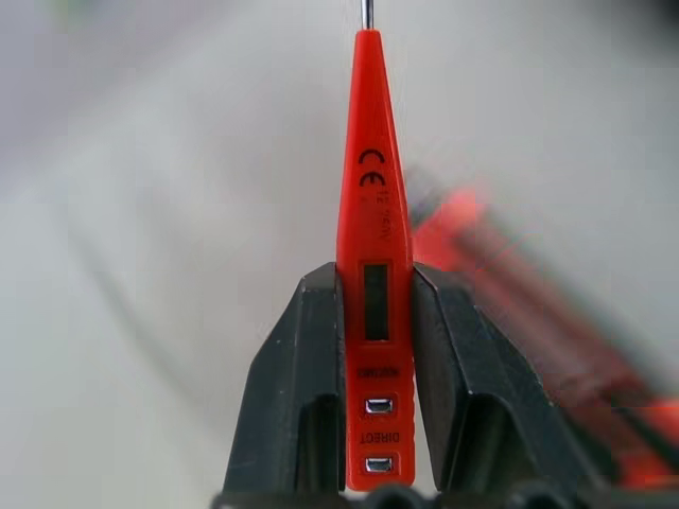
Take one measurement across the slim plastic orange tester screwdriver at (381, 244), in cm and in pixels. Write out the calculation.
Actual size ≈ 1.5 cm
Endpoints: (337, 245), (409, 244)
Size in the image = √((409 − 337)² + (245 − 244)²) = 72 px
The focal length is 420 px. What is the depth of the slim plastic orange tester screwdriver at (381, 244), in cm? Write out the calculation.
Depth = focal length × actual size ÷ size in the image = 420 × 1.5 ÷ 72 = 8.8 cm
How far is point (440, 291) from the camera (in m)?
0.080
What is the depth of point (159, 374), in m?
0.155
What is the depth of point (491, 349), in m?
0.066
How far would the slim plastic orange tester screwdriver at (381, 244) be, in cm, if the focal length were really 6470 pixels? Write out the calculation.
Depth = focal length × actual size ÷ size in the image = 6470 × 1.5 ÷ 72 = 134.8 cm
